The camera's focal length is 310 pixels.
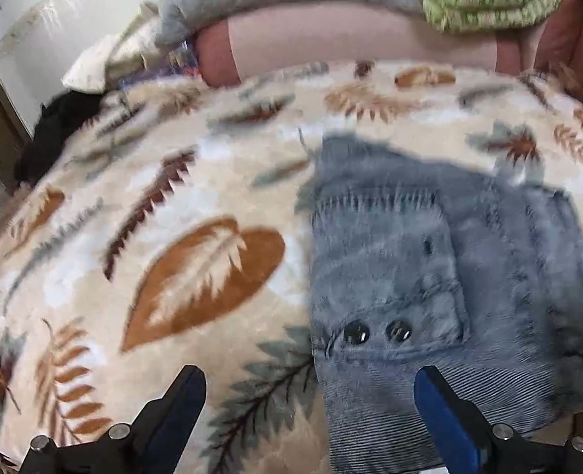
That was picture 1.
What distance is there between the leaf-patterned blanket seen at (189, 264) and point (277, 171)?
~143 mm.
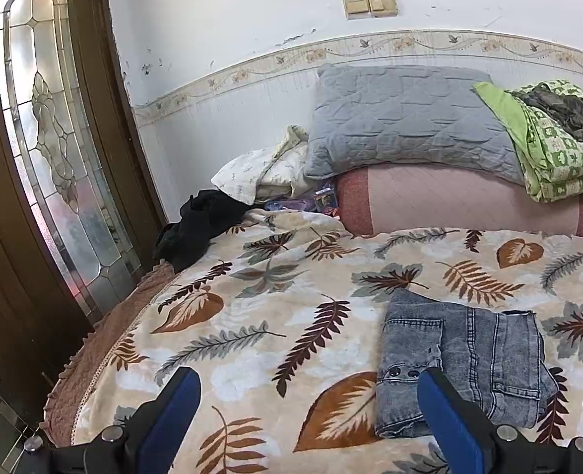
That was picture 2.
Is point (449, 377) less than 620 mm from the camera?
Yes.
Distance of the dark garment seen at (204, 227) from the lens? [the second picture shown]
~876 mm.
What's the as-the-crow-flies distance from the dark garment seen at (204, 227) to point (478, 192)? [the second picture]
~766 mm.
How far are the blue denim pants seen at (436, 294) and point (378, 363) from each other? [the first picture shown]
~49 mm.
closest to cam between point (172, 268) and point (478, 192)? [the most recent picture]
Point (478, 192).
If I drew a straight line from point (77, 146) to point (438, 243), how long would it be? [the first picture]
~764 mm.
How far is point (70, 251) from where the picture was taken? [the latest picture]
~909 mm.
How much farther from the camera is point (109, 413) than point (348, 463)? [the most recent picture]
~115 mm.
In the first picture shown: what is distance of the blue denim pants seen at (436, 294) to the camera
~149 mm.
